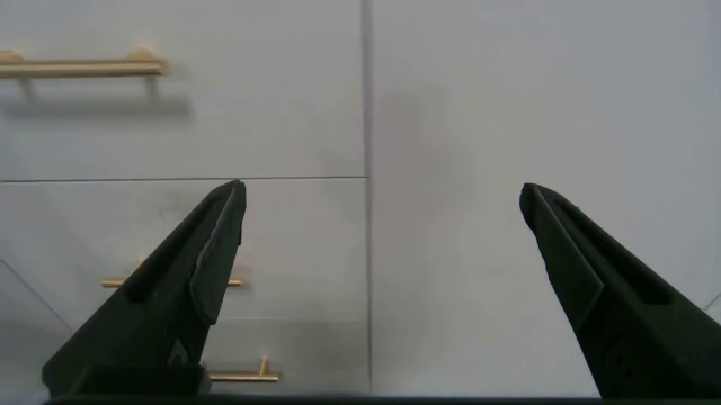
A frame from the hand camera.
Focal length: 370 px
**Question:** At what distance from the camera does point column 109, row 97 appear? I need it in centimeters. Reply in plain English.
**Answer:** Point column 109, row 97 sits 26.6 centimeters from the camera.

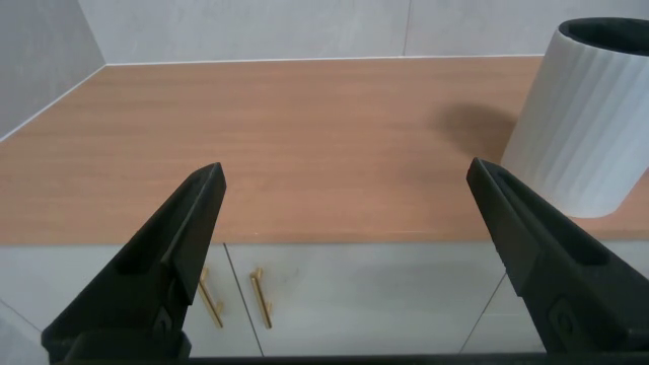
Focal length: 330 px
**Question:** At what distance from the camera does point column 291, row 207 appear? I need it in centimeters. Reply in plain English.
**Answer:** Point column 291, row 207 sits 43.5 centimeters from the camera.

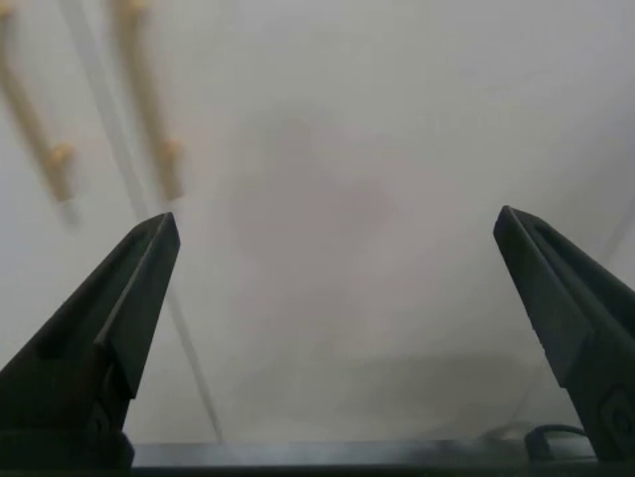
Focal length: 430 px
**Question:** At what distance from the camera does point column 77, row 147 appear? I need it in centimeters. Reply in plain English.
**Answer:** Point column 77, row 147 sits 29.1 centimeters from the camera.

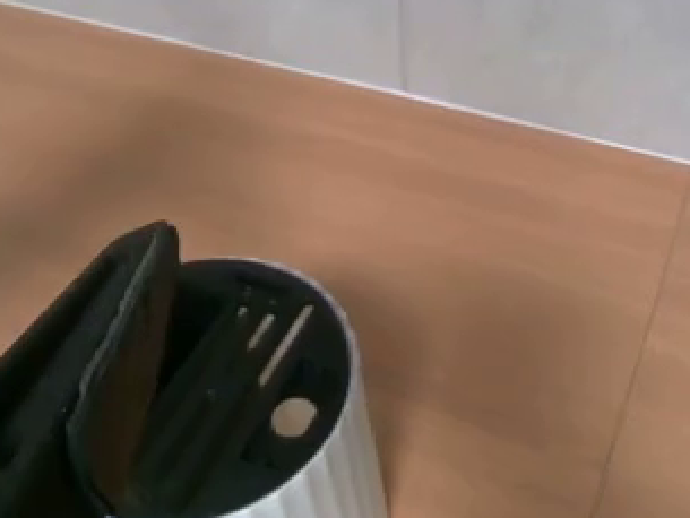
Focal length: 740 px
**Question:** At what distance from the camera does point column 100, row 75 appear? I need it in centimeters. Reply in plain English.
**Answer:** Point column 100, row 75 sits 89.2 centimeters from the camera.

